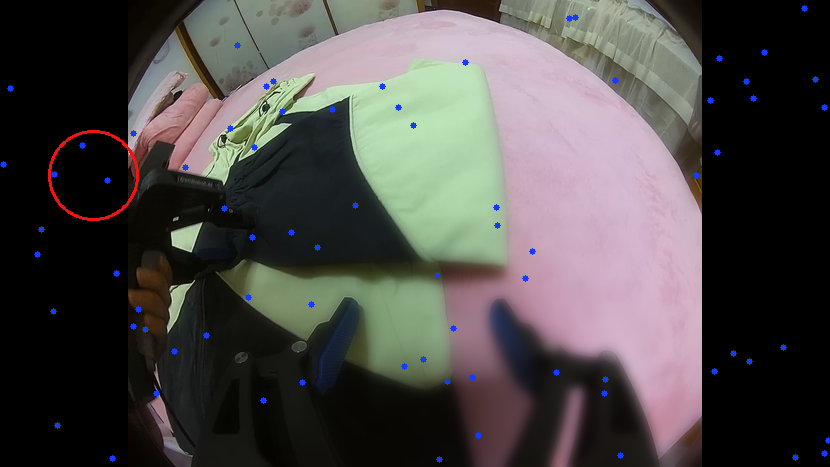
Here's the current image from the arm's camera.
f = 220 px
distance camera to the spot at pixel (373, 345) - 105 mm.
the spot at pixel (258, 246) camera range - 135 mm.
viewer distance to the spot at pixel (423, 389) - 94 mm.
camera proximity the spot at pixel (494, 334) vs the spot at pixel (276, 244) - The spot at pixel (494, 334).
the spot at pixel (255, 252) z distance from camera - 135 mm.
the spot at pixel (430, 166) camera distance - 111 mm.
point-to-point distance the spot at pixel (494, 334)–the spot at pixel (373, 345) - 61 mm.
